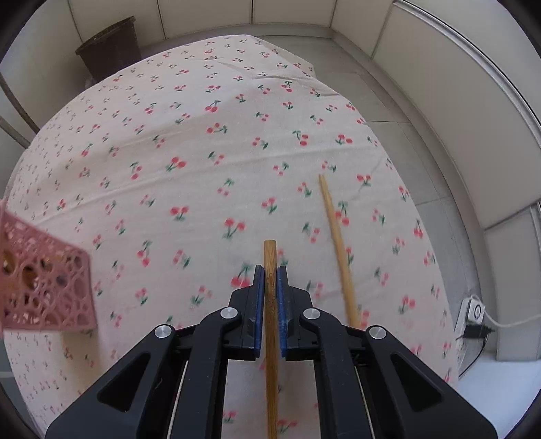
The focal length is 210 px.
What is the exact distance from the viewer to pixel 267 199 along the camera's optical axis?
15.4 centimetres

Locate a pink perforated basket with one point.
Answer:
(42,285)

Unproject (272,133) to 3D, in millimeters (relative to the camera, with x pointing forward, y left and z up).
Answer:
(175, -2, 76)

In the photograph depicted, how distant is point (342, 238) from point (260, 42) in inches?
12.87

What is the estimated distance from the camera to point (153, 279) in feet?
0.423

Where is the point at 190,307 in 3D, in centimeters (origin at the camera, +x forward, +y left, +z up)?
(12.4, 5.3, -5.8)

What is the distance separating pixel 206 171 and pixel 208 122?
0.050 metres

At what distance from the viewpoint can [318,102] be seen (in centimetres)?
19.9

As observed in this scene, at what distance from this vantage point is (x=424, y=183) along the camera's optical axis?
19.27 inches

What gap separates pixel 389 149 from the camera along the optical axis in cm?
52.1

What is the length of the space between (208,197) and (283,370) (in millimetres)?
133

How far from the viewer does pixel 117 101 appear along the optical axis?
0.186m

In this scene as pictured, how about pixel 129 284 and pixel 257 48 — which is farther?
pixel 257 48

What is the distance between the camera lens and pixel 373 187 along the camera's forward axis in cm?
16.3

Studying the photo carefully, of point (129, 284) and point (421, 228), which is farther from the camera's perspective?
point (421, 228)

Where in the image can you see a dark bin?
(111, 46)

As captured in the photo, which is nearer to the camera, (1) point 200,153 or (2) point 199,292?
(2) point 199,292

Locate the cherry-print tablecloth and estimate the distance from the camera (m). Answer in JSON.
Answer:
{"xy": [190, 135], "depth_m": 0.167}

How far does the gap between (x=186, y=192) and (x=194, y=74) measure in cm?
16.5

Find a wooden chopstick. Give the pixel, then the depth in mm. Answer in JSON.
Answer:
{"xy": [270, 258], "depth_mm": 130}

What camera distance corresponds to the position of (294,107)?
0.191m
